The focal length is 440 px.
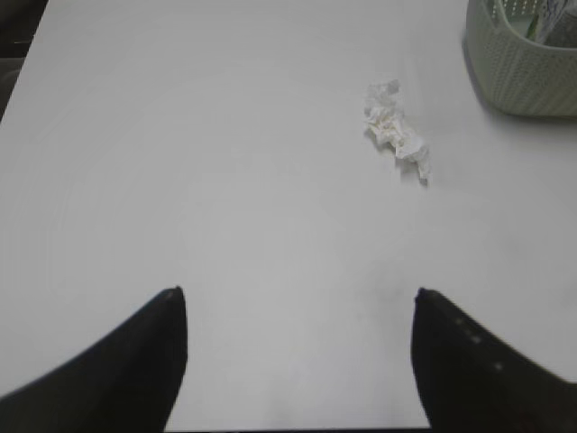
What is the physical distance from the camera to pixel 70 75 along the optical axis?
1.531 feet

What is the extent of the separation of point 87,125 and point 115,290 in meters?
0.177

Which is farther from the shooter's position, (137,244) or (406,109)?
(406,109)

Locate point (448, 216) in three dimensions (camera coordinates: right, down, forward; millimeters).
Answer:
(130, 11, 367)

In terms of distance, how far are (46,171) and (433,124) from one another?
359 millimetres

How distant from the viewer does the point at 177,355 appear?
111mm

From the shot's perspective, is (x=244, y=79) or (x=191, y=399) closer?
(x=191, y=399)

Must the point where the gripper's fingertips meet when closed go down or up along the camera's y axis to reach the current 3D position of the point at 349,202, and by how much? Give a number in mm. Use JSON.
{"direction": "up", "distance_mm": 33}

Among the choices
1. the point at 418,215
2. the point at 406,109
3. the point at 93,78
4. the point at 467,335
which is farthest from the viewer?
the point at 93,78

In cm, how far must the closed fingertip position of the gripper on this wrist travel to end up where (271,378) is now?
21.4

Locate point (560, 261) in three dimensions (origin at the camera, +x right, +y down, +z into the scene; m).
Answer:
(0.207, 0.045, 0.344)

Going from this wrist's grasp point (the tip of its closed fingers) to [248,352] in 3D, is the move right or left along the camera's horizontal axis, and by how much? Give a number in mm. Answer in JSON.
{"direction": "left", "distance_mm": 33}

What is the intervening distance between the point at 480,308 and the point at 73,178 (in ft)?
1.180

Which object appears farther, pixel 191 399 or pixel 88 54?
pixel 88 54

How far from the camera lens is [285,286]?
0.345 metres

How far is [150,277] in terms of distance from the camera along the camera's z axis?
0.354 metres

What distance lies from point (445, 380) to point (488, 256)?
0.280m

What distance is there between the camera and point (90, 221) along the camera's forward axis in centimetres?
38.1

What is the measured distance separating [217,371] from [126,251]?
12.5 centimetres

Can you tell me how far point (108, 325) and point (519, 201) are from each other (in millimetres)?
342

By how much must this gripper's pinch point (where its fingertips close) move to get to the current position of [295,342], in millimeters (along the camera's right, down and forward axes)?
(1, 70, 204)

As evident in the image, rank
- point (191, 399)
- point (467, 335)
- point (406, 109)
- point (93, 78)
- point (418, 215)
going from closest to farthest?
point (467, 335)
point (191, 399)
point (418, 215)
point (406, 109)
point (93, 78)

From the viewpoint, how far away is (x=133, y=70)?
0.466 meters

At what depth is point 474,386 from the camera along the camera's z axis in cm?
8.2

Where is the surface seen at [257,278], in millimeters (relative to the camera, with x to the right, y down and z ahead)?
(-27, 60, 349)

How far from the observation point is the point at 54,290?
353mm

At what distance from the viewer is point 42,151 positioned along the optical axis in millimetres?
420
